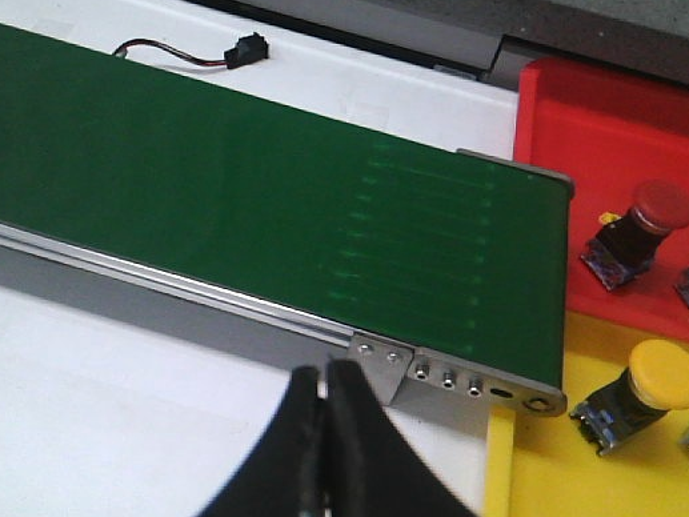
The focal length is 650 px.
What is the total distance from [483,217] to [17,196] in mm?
268

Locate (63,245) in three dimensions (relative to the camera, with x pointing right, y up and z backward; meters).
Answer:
(-0.150, 0.007, -0.347)

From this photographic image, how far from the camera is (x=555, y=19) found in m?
0.512

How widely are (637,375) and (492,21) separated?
0.310m

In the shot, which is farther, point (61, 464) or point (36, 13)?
point (36, 13)

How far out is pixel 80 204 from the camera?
362 millimetres

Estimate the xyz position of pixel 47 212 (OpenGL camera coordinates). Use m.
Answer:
(-0.163, 0.025, -0.356)

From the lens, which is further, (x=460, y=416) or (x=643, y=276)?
(x=643, y=276)

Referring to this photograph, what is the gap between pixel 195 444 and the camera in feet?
1.203

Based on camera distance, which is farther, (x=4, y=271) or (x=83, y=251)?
(x=4, y=271)

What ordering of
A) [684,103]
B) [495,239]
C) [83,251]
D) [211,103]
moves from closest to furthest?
[83,251], [495,239], [211,103], [684,103]

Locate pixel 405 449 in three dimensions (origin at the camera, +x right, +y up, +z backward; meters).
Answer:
(0.008, -0.024, -0.085)

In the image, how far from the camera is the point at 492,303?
365 millimetres

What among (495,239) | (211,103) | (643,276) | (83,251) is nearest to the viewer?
(83,251)

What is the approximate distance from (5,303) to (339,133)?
0.232m

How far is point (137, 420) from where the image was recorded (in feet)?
1.211

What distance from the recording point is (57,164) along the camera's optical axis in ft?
1.233

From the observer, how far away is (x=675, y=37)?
500mm

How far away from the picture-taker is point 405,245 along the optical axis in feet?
1.247

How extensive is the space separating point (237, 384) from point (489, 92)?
0.345 metres

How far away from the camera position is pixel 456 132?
54.1 centimetres

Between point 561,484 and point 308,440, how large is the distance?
338 millimetres

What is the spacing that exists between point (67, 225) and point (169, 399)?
114 millimetres
